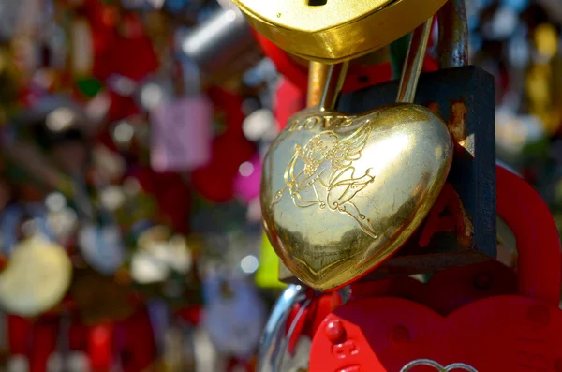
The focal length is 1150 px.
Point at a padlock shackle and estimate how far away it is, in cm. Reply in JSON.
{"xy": [531, 236], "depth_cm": 26.6}
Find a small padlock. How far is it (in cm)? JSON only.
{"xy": [353, 179], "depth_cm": 23.6}
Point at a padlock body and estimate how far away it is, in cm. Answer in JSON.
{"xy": [462, 179], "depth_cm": 24.5}
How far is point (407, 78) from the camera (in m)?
0.261
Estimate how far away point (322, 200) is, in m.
0.238
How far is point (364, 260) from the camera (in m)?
0.235
